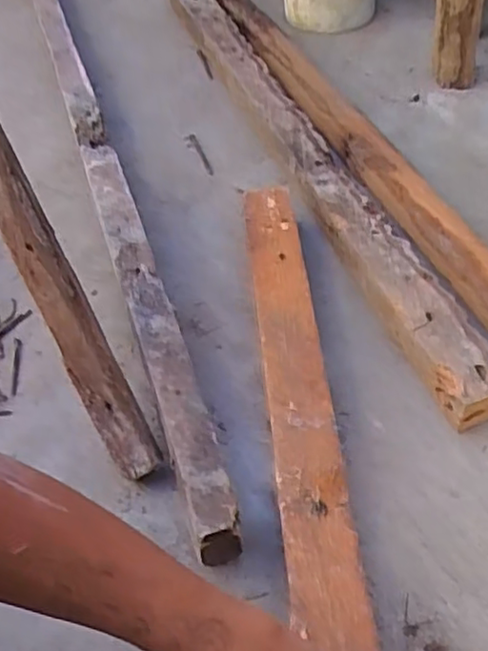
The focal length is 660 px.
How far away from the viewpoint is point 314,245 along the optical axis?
2.762 feet

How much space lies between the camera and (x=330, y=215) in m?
0.811

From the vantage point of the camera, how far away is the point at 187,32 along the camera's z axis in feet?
4.368

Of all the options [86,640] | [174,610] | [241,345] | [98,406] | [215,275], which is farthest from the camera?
[215,275]

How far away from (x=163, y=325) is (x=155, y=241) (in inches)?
9.10

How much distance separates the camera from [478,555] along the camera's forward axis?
52.4cm

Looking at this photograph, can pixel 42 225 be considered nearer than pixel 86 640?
No

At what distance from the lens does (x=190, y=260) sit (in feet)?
2.749

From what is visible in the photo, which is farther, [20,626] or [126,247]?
[126,247]

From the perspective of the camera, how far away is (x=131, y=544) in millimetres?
361

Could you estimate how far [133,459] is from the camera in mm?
590

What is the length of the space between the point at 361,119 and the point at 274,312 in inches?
16.41

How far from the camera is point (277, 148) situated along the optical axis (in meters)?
0.956

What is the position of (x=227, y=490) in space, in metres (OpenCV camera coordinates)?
(-0.014, 0.136, 0.536)

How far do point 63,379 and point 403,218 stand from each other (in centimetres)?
44.8

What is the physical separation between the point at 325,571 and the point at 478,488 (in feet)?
0.581

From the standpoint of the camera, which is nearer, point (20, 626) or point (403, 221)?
point (20, 626)

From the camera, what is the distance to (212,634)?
1.165 ft

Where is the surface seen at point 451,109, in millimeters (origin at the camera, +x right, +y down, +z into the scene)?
(331, -342, 1059)

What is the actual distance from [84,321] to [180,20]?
97.3 centimetres

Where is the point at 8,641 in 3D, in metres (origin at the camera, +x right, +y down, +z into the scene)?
(-0.190, 0.256, 0.529)

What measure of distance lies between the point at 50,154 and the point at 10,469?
0.856 meters

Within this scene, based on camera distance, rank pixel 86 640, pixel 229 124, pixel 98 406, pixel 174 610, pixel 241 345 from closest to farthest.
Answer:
pixel 174 610
pixel 86 640
pixel 98 406
pixel 241 345
pixel 229 124
